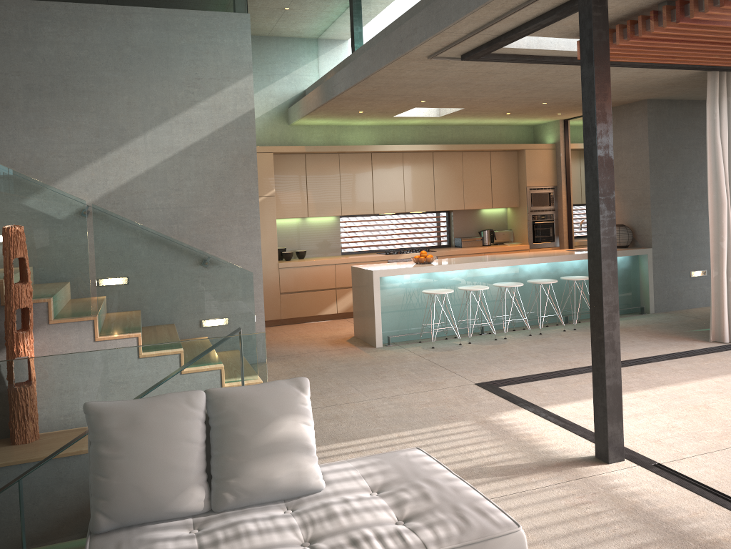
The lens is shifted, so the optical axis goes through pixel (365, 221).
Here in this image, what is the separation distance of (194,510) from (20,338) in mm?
2782

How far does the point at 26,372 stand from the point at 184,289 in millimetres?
2300

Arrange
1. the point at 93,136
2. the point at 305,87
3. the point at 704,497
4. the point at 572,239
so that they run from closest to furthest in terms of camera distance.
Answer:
the point at 704,497 < the point at 93,136 < the point at 305,87 < the point at 572,239

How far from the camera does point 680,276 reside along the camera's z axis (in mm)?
8884

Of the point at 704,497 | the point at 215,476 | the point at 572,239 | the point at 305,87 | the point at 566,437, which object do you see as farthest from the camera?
the point at 572,239

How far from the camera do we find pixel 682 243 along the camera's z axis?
8.89 metres

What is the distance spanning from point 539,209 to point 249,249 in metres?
5.56

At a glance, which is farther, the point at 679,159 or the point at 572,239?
the point at 572,239

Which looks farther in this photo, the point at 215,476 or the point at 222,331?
the point at 222,331

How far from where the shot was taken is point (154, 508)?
252 centimetres

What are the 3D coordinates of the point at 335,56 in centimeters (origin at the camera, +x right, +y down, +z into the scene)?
(-42, -235, 899)

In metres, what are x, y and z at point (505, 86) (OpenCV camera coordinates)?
(1.61, -1.55, 7.26)

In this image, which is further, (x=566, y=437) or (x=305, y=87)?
(x=305, y=87)

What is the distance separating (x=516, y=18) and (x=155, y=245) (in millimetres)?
3370

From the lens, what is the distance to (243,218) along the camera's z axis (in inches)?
268

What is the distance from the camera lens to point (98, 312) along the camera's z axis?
16.8 ft

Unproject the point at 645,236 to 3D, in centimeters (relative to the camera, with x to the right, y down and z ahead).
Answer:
(392, 22, 882)

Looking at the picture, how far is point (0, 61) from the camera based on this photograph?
6033 millimetres

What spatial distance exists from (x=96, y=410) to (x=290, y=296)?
21.4 feet

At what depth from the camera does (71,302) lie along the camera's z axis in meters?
5.04

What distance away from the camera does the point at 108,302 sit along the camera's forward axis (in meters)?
5.13

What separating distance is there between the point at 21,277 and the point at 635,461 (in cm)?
451

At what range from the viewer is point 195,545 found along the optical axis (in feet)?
7.78
